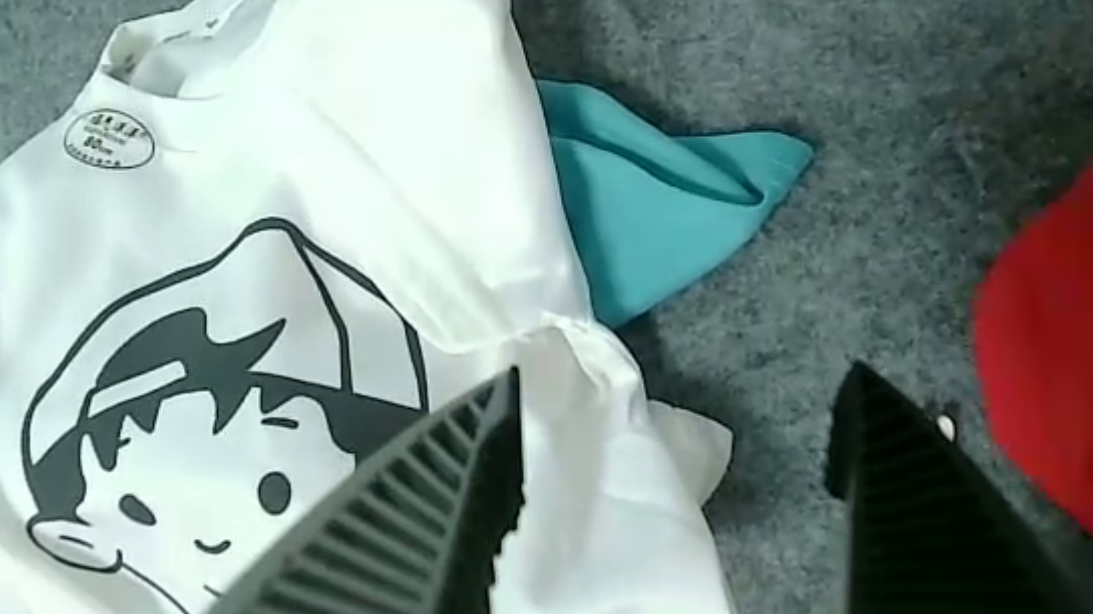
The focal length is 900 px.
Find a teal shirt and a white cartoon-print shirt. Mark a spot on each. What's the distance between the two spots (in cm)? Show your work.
Teal shirt: pixel (658, 199), depth: about 26.7 cm
White cartoon-print shirt: pixel (259, 273), depth: about 26.5 cm
Gap in the image plane: about 11.9 cm
Depth gap = 26.7 - 26.5 = 0.2 cm
Straight-line distance = sqrt(gap in the image plane^2 + depth gap^2) = sqrt(11.9^2 + 0.2^2) = 11.9 cm
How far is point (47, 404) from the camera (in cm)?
25.3
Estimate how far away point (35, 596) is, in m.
0.253
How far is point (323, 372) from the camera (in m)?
0.250
